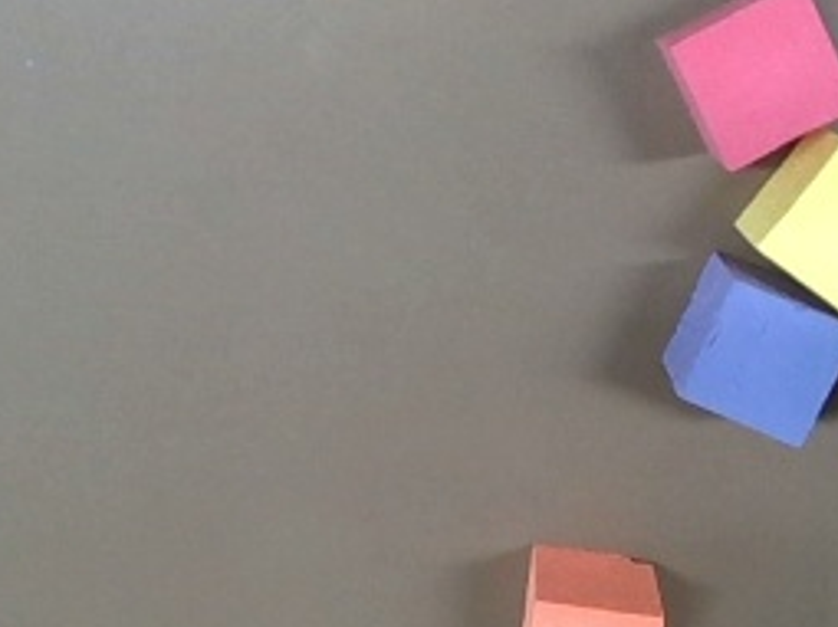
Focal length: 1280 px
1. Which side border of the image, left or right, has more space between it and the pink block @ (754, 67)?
left
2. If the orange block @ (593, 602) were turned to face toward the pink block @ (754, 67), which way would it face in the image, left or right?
right
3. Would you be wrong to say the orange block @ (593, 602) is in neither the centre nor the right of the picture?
yes
